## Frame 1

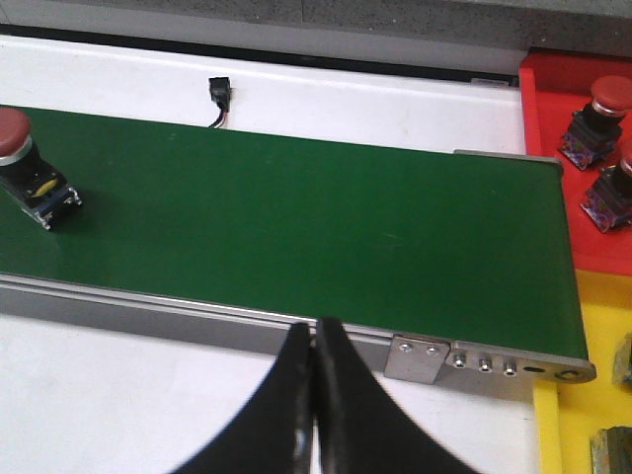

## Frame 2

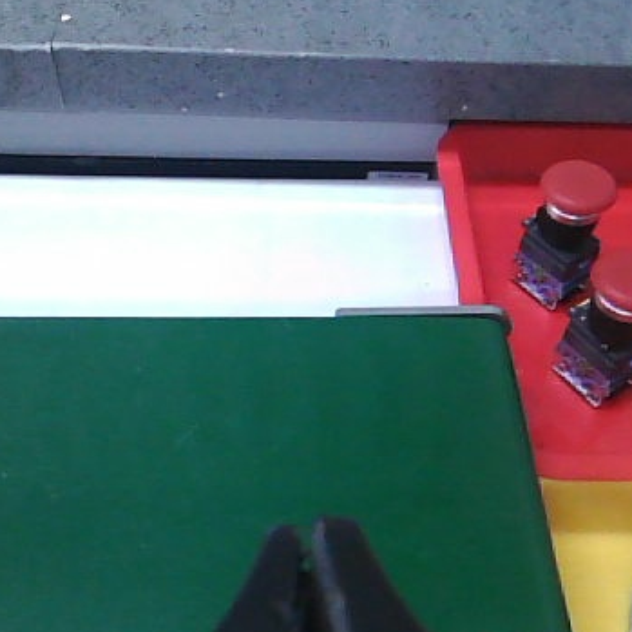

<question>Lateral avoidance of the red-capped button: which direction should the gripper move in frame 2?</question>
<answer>left</answer>
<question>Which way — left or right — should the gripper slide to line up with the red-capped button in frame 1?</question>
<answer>left</answer>
